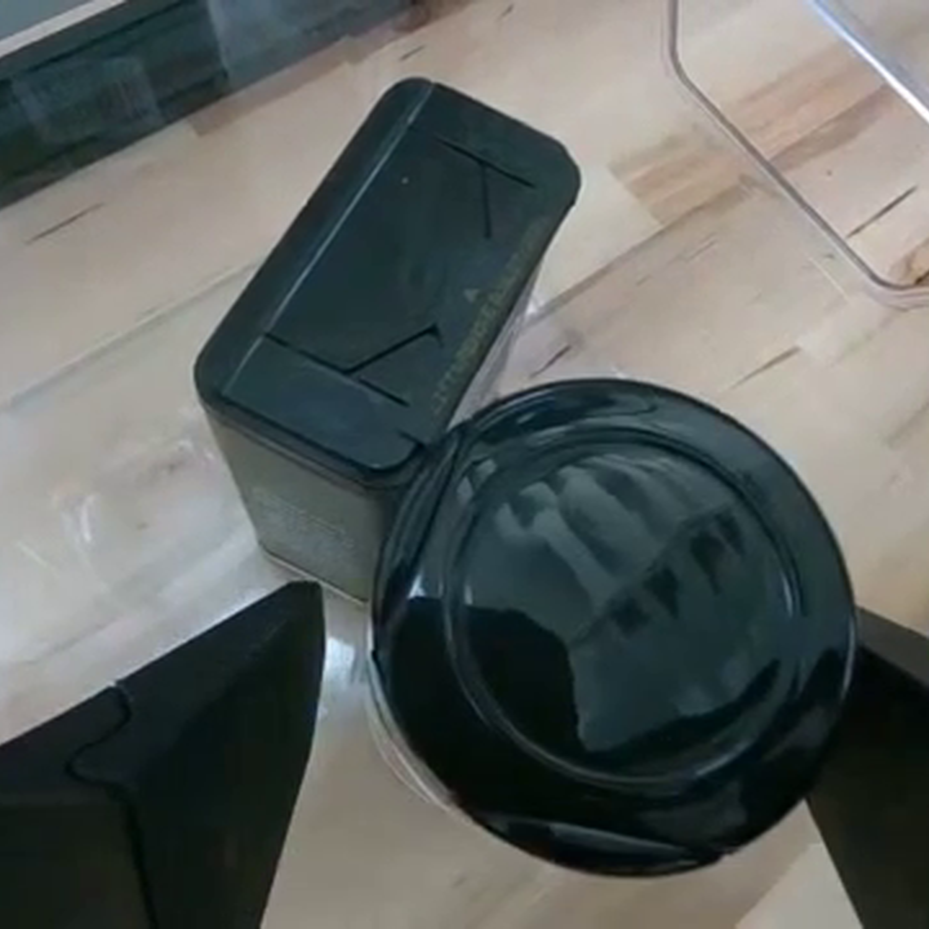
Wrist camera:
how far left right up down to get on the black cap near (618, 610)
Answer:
right by 0.1 inches, up by 0.7 inches
